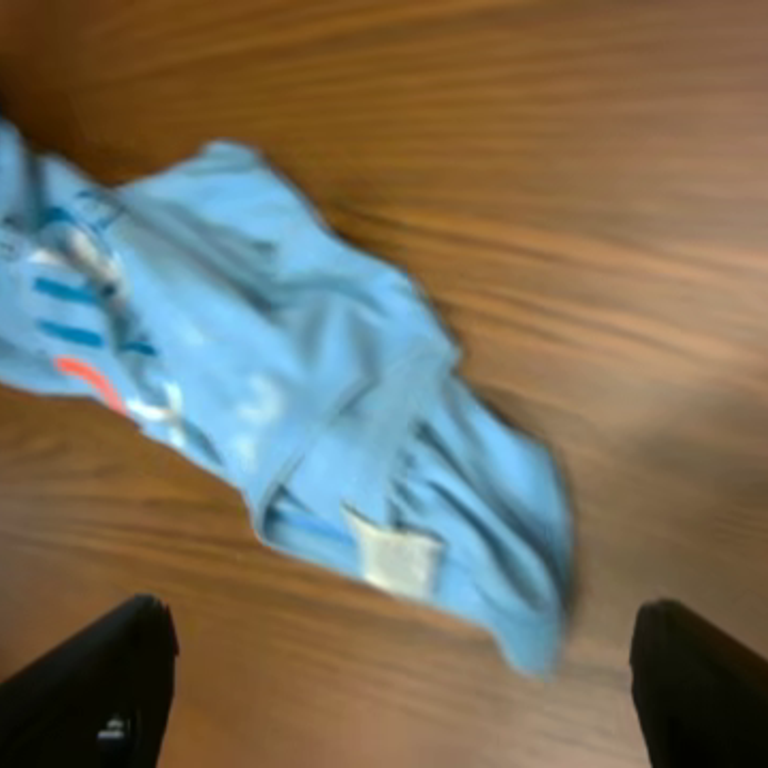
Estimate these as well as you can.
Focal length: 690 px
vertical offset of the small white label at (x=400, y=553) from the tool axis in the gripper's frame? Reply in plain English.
It's 12.2 centimetres down.

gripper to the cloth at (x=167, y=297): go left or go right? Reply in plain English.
Left, that's it.

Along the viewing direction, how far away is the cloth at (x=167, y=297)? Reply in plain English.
Depth: 32.3 centimetres.

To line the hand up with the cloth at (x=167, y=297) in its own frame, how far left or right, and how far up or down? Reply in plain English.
The gripper should go 11.1 centimetres left and 2.7 centimetres down.

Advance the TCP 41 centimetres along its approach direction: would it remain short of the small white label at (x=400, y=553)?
no

